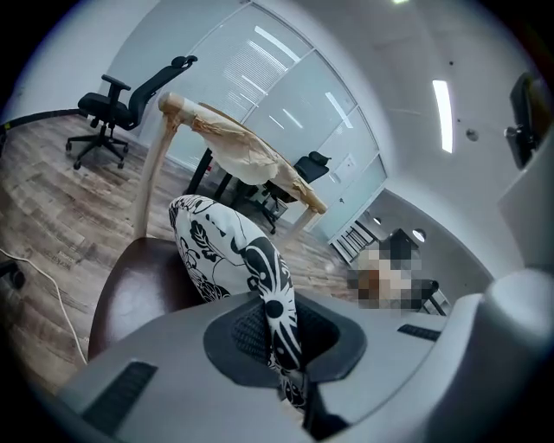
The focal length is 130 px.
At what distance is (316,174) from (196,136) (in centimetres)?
159.4

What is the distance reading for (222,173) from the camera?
5.352 ft

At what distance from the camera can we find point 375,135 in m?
1.908

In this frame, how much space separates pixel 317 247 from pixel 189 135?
8.872 ft

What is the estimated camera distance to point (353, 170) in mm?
2282

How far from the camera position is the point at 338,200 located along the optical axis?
2613mm

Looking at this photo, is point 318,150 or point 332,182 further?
point 332,182

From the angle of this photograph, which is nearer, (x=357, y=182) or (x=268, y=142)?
(x=268, y=142)

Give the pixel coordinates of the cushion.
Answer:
(215, 247)

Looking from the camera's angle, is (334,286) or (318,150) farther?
(318,150)

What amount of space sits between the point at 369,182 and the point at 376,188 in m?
0.412

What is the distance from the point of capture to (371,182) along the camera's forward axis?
2.605m

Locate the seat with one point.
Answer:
[135,298]

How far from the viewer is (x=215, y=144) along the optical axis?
0.640ft

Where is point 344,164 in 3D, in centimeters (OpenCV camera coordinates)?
(119.1, -107.2, 214.5)

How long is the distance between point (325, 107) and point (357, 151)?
101.4 cm

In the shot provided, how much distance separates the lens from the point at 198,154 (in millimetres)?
1443

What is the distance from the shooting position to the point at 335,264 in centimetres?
237.6

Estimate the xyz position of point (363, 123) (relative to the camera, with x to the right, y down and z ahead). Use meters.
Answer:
(1.501, -1.772, 1.743)
